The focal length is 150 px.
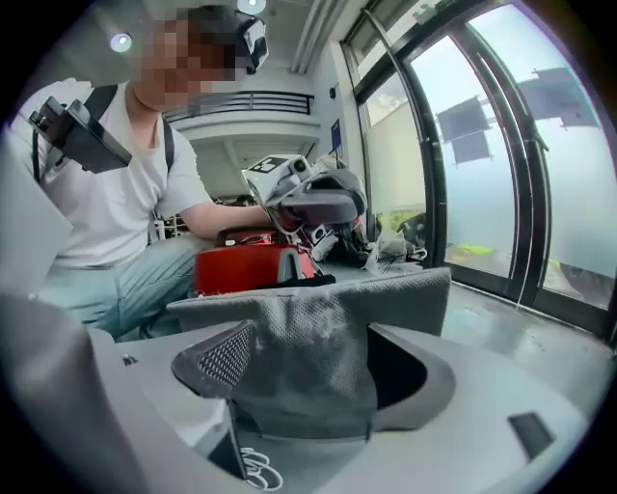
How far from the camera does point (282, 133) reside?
2.261 meters

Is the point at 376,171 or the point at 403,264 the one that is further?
the point at 376,171

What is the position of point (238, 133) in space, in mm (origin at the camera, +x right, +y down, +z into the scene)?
(-1285, -2157, 2113)

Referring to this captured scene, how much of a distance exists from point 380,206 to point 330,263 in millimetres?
986

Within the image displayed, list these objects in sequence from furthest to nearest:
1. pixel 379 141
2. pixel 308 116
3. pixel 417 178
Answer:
pixel 308 116 → pixel 379 141 → pixel 417 178

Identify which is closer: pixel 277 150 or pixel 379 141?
pixel 379 141

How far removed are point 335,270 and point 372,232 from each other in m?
0.850

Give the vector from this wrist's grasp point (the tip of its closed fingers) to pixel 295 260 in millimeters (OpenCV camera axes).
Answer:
(-10, -39, 89)

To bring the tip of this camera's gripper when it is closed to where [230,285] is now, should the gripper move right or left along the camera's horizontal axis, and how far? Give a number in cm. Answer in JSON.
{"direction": "left", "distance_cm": 9.8}

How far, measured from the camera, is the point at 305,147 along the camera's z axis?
2.907 m

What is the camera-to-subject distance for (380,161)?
1583mm

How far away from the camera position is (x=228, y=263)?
0.183 metres

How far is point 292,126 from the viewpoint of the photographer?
7.417 feet

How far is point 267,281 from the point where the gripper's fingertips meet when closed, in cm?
9.1

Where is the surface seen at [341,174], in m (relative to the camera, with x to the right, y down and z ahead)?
(0.043, -0.098, 0.173)

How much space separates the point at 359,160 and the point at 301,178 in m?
2.009

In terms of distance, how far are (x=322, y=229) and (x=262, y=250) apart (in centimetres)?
10.5

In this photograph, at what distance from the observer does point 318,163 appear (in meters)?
1.732

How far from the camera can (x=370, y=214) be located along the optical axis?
188.4cm

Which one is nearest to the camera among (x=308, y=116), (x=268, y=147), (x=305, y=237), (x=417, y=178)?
(x=305, y=237)

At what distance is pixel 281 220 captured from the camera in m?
0.216

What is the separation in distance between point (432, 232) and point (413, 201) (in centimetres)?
40.3

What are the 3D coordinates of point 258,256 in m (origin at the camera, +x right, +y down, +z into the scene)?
(-0.065, 0.007, 0.186)

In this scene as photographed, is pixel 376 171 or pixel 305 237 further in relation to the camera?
pixel 376 171

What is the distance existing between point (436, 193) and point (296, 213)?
4.873 ft

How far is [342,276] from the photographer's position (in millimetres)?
1355
